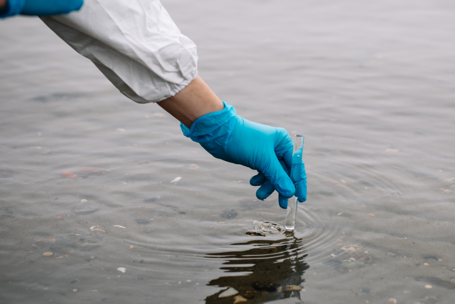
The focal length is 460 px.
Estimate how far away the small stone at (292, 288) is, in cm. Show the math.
Endpoints: (284, 288), (301, 288)
Real span ≈ 8.3 cm
Span in the image = 301 − 284 = 17 px
Depth = focal length × real span / span in the image = 460 × 8.3 / 17 = 224.6 cm
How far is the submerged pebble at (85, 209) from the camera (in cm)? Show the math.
Endpoints: (74, 210), (99, 206)
Real span ≈ 15.7 cm
Span in the image = √((99 − 74)² + (210 − 206)²) = 25 px
Depth = focal length × real span / span in the image = 460 × 15.7 / 25 = 288.9 cm
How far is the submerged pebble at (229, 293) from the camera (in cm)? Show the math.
Endpoints: (218, 296), (238, 291)
Real span ≈ 9.9 cm
Span in the image = √((238 − 218)² + (296 − 291)²) = 21 px
Depth = focal length × real span / span in the image = 460 × 9.9 / 21 = 216.9 cm
